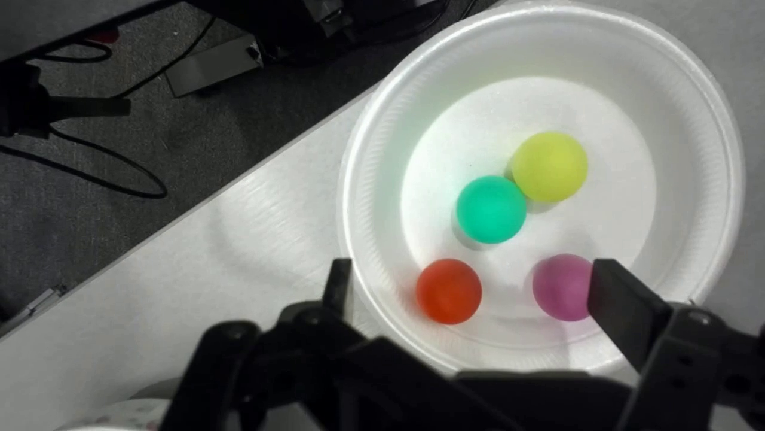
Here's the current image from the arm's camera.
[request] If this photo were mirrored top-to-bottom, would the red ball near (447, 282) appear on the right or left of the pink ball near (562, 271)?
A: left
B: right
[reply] A: left
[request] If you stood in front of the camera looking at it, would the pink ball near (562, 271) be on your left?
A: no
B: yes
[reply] B: yes
